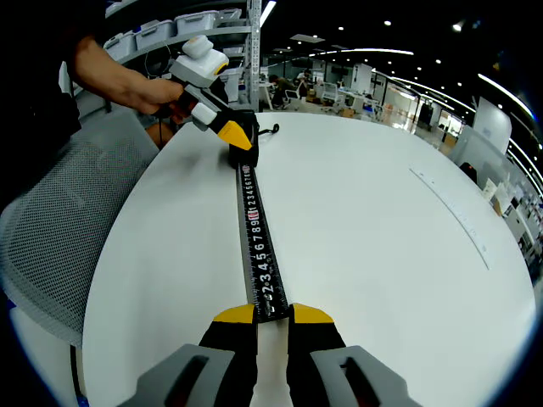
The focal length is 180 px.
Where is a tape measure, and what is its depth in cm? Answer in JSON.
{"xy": [263, 277], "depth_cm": 13.1}
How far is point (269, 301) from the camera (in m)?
0.112
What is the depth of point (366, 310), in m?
0.122
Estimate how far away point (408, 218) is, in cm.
20.2
